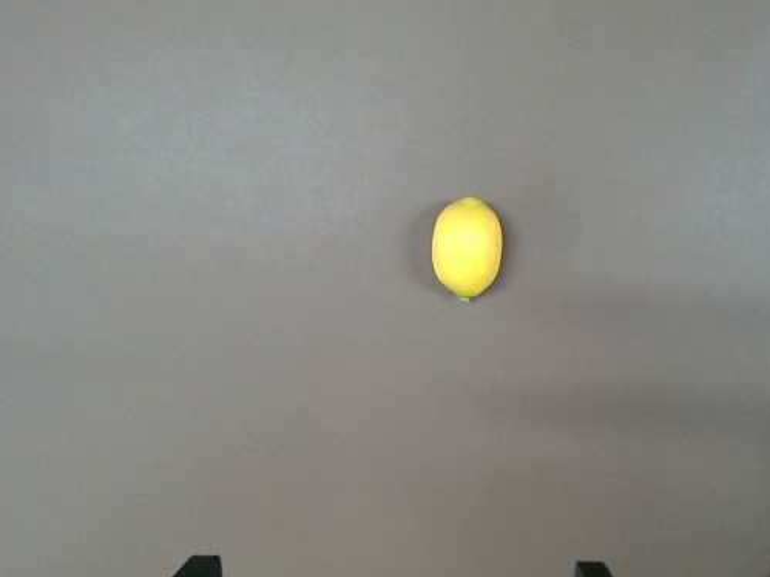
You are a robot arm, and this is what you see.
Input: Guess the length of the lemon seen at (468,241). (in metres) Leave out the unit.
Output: 0.089
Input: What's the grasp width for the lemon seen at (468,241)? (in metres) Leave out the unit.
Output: 0.061
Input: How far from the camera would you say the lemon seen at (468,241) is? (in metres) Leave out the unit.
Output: 0.514
